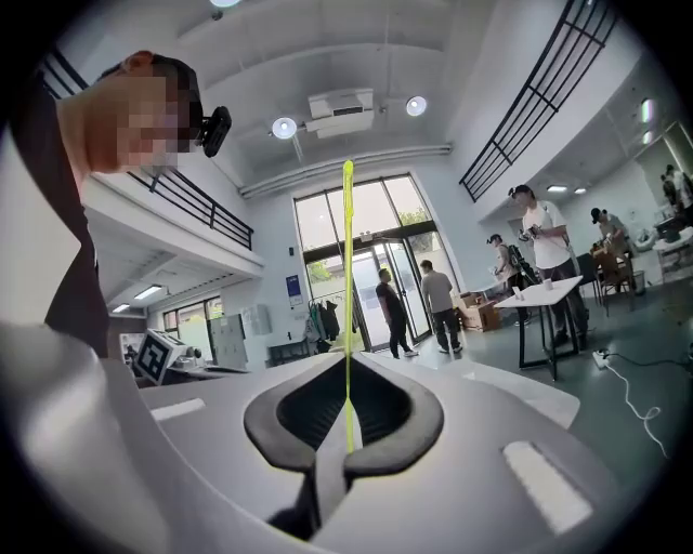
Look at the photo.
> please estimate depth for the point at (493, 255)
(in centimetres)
330.7 centimetres.
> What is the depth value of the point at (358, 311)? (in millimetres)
3535 millimetres, roughly.
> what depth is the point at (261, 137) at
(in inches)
Somewhere near 125.9 inches.
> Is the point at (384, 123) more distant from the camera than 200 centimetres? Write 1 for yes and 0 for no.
1
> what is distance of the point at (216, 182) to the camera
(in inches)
I'd estimate 107.0 inches.
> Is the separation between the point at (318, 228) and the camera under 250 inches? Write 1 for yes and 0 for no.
1
